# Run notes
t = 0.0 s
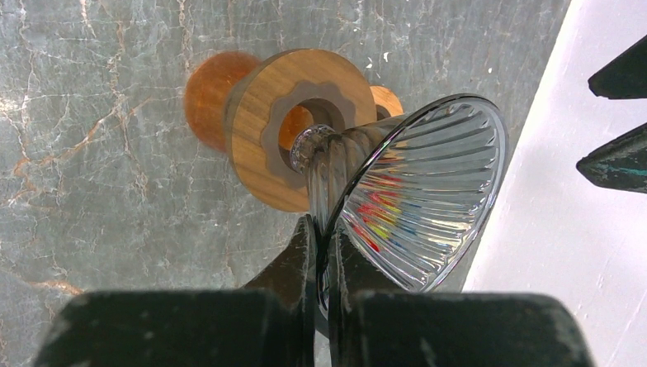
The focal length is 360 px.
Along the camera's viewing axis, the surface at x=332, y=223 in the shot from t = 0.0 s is 11.7 centimeters out.
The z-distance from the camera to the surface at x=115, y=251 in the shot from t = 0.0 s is 31.4 centimeters.
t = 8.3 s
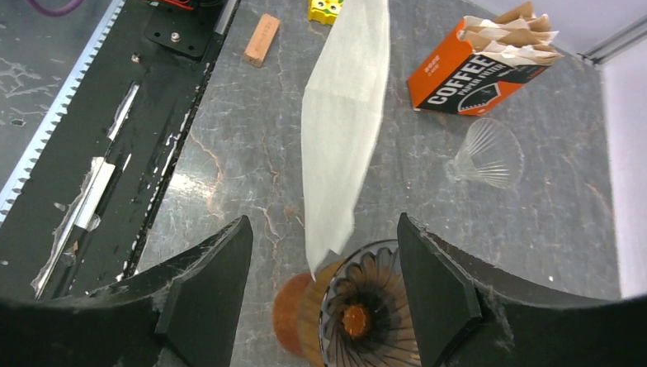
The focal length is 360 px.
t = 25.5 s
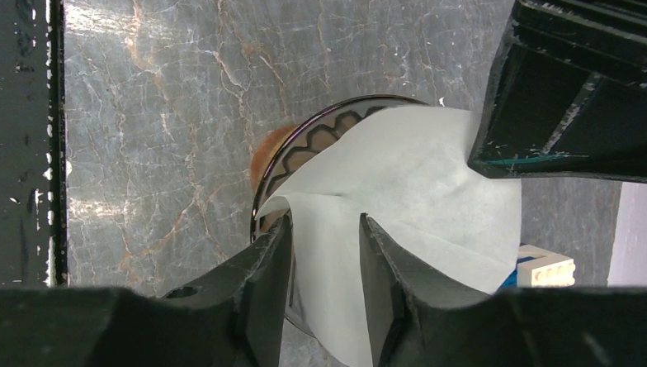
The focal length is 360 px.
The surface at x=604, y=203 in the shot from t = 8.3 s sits 61.7 centimeters from the camera.
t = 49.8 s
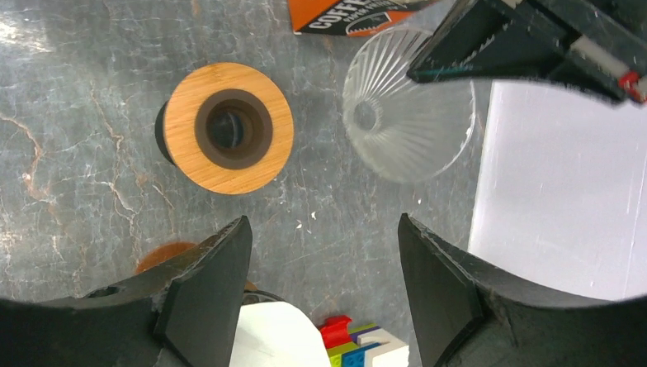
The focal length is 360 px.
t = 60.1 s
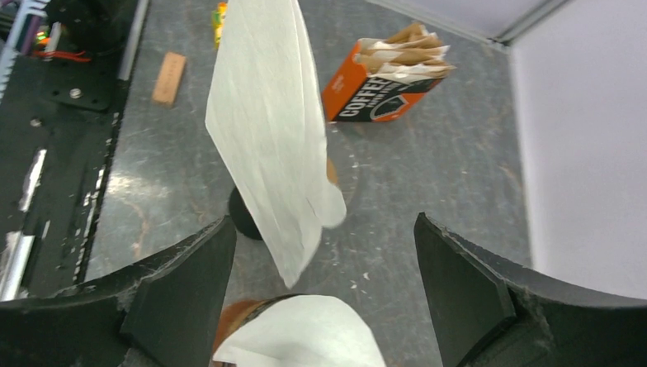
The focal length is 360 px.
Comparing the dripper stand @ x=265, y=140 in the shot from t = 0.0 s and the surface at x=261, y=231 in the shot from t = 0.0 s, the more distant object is the surface at x=261, y=231 in the shot from t = 0.0 s.
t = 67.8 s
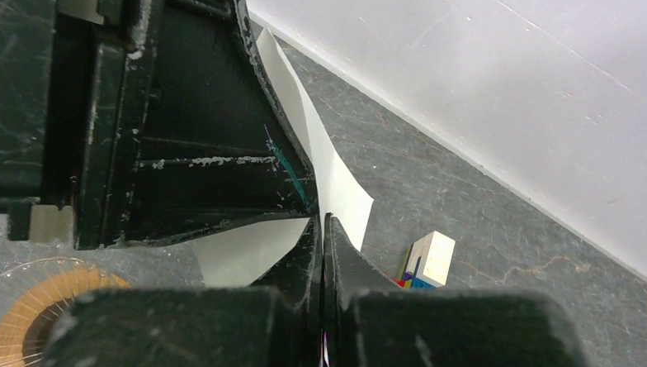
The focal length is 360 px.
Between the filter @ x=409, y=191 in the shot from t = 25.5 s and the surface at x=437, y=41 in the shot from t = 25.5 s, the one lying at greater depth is the surface at x=437, y=41 in the shot from t = 25.5 s.
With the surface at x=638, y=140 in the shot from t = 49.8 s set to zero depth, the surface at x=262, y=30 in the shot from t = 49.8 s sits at -7.6 centimeters.
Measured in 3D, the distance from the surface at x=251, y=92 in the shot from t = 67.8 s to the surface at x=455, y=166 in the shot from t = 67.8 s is 57.9 centimeters.
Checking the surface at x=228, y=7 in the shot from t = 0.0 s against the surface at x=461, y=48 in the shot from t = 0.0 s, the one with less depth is the surface at x=228, y=7 in the shot from t = 0.0 s.
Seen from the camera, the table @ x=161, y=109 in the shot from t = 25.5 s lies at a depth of 29.6 centimeters.
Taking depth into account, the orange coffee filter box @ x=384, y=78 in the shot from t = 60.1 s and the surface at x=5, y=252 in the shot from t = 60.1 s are 46.3 centimeters apart.
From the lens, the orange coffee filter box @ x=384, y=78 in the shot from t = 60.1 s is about 45.1 centimeters away.
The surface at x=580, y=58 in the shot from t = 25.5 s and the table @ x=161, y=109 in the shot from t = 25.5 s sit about 29.1 centimeters from each other.
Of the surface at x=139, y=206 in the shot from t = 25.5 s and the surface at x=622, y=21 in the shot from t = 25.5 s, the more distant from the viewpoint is the surface at x=139, y=206 in the shot from t = 25.5 s.
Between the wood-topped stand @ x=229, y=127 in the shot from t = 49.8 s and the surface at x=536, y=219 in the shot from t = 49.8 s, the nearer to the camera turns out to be the wood-topped stand @ x=229, y=127 in the shot from t = 49.8 s.
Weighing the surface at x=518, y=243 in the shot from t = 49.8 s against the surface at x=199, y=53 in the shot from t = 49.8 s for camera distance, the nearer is the surface at x=199, y=53 in the shot from t = 49.8 s.
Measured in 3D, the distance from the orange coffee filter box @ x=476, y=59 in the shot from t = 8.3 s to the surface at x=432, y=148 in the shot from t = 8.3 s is 14.3 centimeters.
